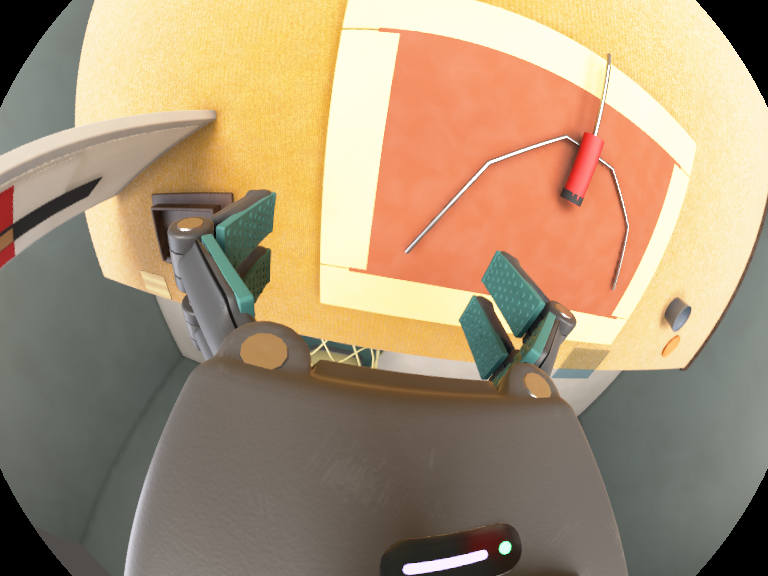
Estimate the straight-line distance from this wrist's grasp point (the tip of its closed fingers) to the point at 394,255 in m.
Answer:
0.28

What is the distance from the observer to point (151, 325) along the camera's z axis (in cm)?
160.6

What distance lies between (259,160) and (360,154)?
0.18 metres

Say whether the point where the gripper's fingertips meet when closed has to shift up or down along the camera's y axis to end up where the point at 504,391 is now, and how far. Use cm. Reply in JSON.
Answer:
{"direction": "down", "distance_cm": 3.4}

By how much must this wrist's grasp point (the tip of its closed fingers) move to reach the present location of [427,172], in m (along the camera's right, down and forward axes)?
(0.062, -0.148, 0.199)

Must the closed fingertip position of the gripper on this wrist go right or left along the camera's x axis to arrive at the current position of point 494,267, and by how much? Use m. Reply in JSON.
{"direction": "right", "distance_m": 0.059}

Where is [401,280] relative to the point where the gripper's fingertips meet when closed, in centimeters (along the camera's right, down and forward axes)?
(3.1, 0.0, 29.9)

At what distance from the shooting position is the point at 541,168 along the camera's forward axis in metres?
0.30

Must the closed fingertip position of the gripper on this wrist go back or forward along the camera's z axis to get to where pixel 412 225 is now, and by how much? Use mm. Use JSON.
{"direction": "forward", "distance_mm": 245}

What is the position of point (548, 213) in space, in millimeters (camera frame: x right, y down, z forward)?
(259, -117, 334)

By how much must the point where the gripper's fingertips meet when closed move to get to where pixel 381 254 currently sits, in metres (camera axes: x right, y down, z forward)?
(-0.002, -0.041, 0.276)

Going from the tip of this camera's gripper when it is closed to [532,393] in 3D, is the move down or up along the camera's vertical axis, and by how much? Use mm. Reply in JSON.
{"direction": "down", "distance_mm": 35}

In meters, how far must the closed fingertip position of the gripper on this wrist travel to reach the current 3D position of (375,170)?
0.26

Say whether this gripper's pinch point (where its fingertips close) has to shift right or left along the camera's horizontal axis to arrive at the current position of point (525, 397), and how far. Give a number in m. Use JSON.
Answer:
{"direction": "right", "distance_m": 0.031}

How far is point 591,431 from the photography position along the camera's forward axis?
175.5cm

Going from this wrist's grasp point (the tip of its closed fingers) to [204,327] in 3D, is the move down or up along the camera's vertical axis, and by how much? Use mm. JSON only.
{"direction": "down", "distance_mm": 21}

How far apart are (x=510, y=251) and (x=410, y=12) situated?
39.6cm

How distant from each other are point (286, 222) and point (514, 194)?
1.221 feet

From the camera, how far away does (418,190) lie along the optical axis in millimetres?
344

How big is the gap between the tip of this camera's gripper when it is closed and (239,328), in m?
0.09
